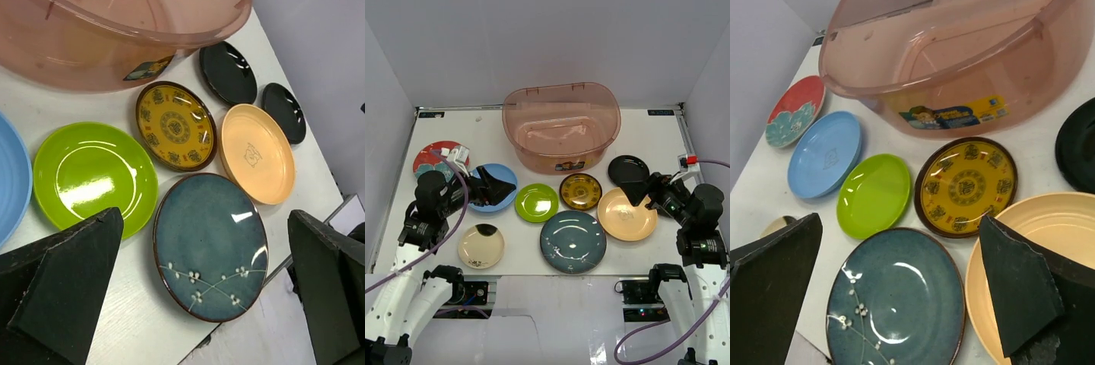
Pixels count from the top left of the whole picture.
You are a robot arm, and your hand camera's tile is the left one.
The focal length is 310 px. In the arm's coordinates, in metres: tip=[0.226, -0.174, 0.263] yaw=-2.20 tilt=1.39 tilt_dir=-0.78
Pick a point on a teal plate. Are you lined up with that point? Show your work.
Teal plate: pixel (212, 244)
Going straight down, the gripper lands at: (57, 274)
Error right in the image ≈ 0.204 m
Error up in the image ≈ 0.064 m
Image right, in the arm's axes = (cos(yaw), sin(yaw)) = (cos(-2.20), sin(-2.20)) = (-0.589, -0.808)
Image up, in the arm's axes = (-sin(yaw), cos(yaw)) = (0.808, -0.589)
Move = error right × image right + error up × image up = 0.204 × (-0.589, -0.808) + 0.064 × (0.808, -0.589) = (-0.068, -0.203) m
Target = tip + move = (0.226, -0.174) + (-0.068, -0.203) = (0.158, -0.377) m
Distance to move = √((-0.068)² + (-0.203)²) = 0.214 m
Lined up (within 0.02 m)? 0.214 ≥ 0.02, so no
